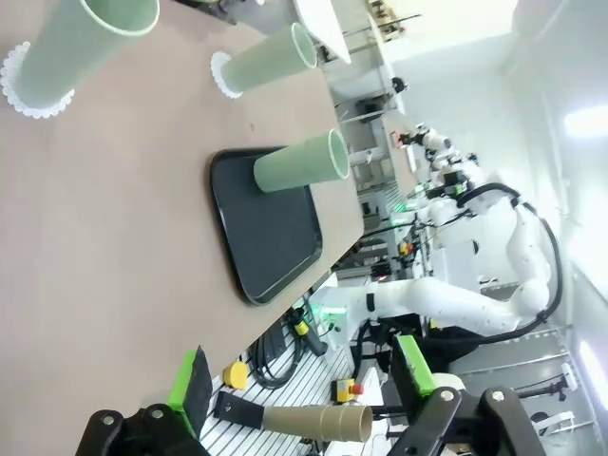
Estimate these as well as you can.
[request] I need the depth offset of the point at (546, 187) relative to the point at (214, 258), please. Answer in a sentence.
[reply] My estimate is 3.39 m.
[request] I need the depth offset of the point at (503, 213) relative to the point at (58, 97), please. Answer in a sentence.
[reply] My estimate is 4.54 m.
[request] I need the depth offset of the point at (543, 112) relative to the point at (493, 192), please. Answer in a sentence.
[reply] My estimate is 2.46 m.
[request] How far apart are the point at (214, 258) and the point at (503, 213) in real space, point to point? Tell me briefly.
[reply] Close to 5.43 m.
[request] Tell me how far into the scene the point at (572, 295) sits, measured from the camera. Answer in a sentence.
[reply] I'd say 3.40 m.
